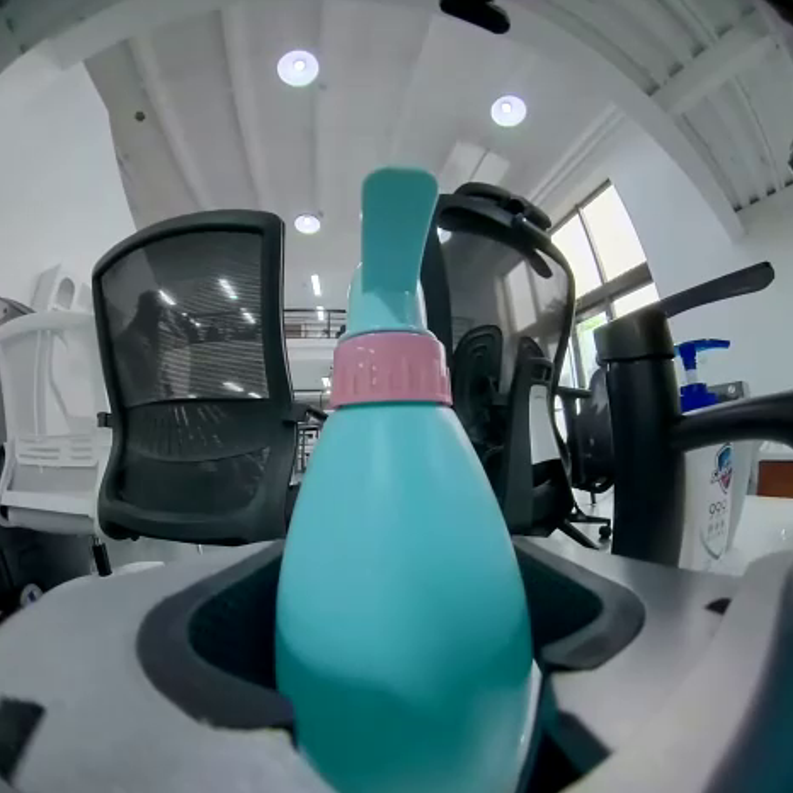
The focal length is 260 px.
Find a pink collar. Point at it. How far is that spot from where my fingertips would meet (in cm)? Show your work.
Where the fingertips would meet: at (419, 534), depth ~ 11.0 cm
Pink collar: at (388, 370), depth ~ 8.3 cm
Forward = object depth - fingertip depth = 8.3 - 11.0 = -2.7 cm
Right of the fingertips ~ -1.2 cm
Down from the fingertips ~ -6.9 cm
Total distance = sqrt(forward**2 + right**2 + down**2) = sqrt((-2.7)**2 + (-1.2)**2 + (-6.9)**2) = 7.5 cm
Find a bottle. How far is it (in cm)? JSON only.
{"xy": [404, 543], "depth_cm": 6.8}
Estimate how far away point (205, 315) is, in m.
0.375
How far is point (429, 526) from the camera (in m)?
0.070
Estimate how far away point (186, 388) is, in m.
0.411
